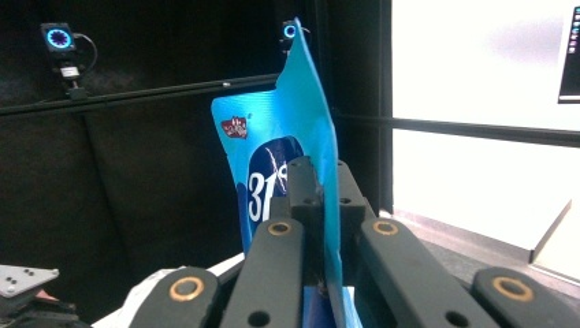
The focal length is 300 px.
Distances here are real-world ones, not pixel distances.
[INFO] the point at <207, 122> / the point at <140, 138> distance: 27.6cm
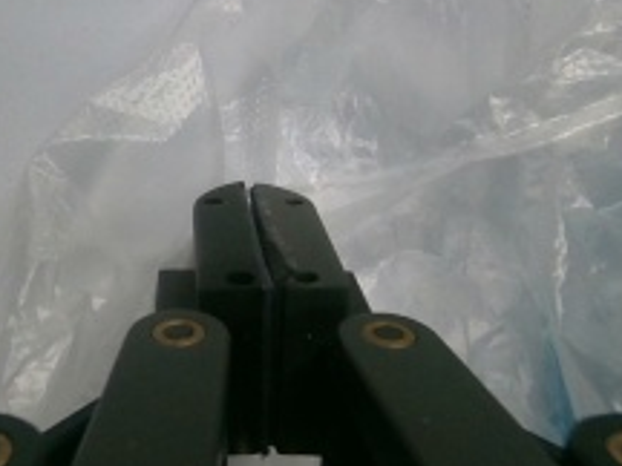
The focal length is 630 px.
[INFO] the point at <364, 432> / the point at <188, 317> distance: 2.5cm
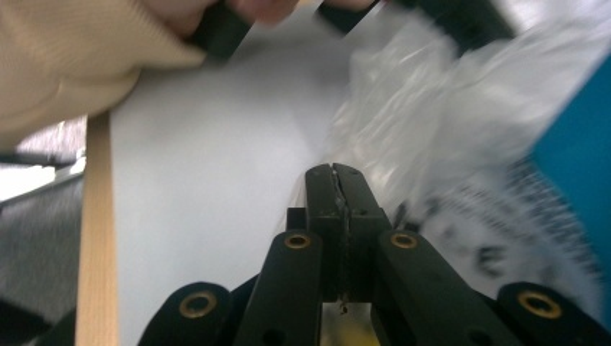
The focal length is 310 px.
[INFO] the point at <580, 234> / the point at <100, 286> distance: 19.3cm
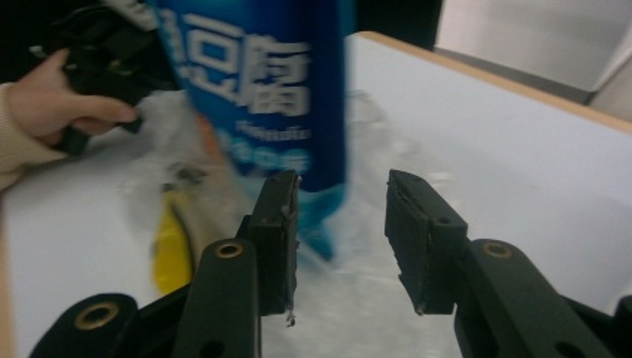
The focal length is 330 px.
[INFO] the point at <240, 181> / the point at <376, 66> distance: 33.0cm
